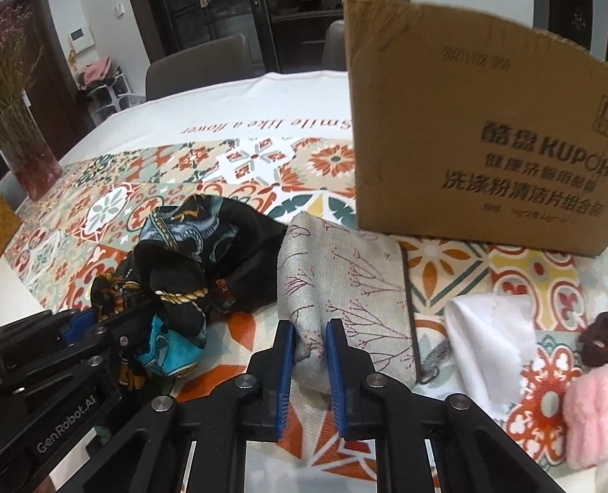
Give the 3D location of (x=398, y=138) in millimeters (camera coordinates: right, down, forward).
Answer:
(48, -55, 128)

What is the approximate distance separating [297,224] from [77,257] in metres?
0.28

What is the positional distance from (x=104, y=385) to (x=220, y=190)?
211 mm

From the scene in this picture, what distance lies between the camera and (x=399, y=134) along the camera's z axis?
125 mm

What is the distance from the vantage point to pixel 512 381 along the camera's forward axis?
98 millimetres

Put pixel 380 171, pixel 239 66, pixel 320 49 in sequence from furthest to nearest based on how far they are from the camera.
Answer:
pixel 320 49, pixel 239 66, pixel 380 171

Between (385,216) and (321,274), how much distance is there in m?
0.07

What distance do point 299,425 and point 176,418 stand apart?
0.08m

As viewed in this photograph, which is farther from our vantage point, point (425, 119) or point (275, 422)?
point (425, 119)

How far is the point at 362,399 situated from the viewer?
0.07m

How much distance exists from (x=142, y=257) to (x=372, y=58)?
14.6cm

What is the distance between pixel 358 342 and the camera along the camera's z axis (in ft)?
0.41

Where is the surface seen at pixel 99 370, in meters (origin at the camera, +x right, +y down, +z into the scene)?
(-0.078, 0.046, 0.076)

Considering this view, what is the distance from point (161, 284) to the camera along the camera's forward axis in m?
0.12

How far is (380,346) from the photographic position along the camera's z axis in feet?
0.42

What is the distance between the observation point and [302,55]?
2739mm

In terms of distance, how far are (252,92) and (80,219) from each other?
0.37 meters

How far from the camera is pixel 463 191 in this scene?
0.462 ft

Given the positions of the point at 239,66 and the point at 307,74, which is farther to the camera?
the point at 239,66

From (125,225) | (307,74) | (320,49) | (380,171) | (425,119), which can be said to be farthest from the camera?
(320,49)

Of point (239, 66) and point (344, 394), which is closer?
point (344, 394)

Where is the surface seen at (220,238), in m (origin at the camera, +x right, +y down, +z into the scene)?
(-0.046, -0.004, 0.146)

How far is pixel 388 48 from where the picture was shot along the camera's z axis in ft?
0.30
